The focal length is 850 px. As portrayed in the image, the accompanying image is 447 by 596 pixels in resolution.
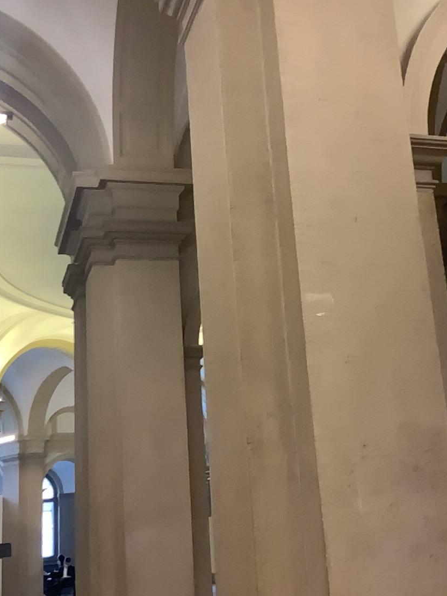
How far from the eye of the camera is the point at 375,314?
309 centimetres

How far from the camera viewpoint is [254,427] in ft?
10.2

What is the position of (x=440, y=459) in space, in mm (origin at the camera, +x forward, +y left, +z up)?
(3062, -777, -579)

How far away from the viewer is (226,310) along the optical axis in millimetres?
3424

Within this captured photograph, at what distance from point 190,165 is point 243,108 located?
36 centimetres

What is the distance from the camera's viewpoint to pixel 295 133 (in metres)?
3.26

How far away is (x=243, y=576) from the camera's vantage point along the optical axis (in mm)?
2982

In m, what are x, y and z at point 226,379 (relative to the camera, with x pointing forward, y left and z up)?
(3.38, -0.01, -0.32)

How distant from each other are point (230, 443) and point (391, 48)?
5.72 ft

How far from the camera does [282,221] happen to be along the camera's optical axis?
10.6ft

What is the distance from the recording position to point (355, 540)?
113 inches

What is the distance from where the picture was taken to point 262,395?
312 cm

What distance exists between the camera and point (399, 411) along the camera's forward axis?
3.06m

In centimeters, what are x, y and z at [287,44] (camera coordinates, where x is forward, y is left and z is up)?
(336, -25, 101)
